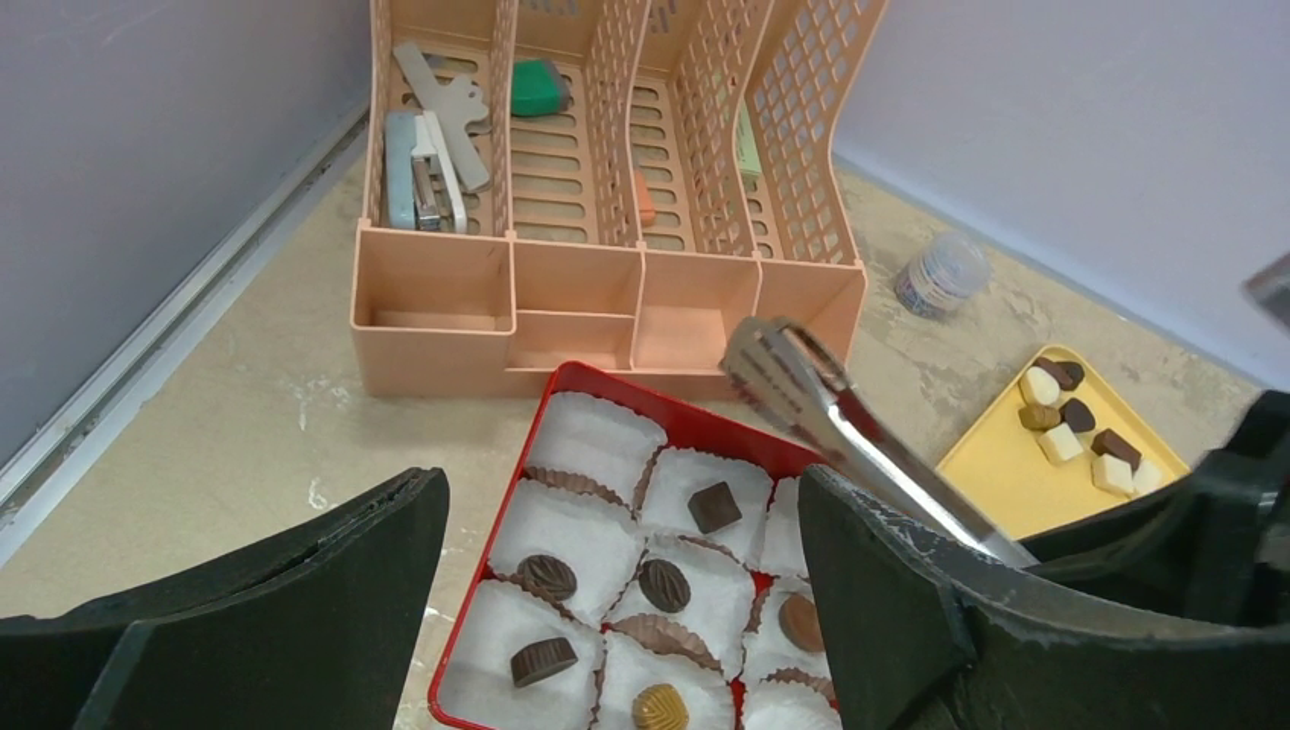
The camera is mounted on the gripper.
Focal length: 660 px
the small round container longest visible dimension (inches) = 3
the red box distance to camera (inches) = 16
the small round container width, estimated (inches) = 2
